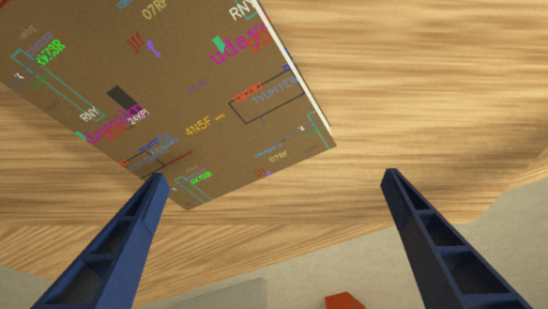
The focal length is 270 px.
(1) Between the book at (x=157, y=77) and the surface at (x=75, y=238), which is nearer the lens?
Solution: the book at (x=157, y=77)
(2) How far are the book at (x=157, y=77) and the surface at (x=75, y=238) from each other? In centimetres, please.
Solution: 29.9 cm
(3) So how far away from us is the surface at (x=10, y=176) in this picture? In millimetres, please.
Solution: 268 mm
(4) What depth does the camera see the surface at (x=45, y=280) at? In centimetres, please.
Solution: 185.8 cm
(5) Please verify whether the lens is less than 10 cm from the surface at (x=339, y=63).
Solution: no
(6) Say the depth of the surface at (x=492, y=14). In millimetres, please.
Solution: 175 mm
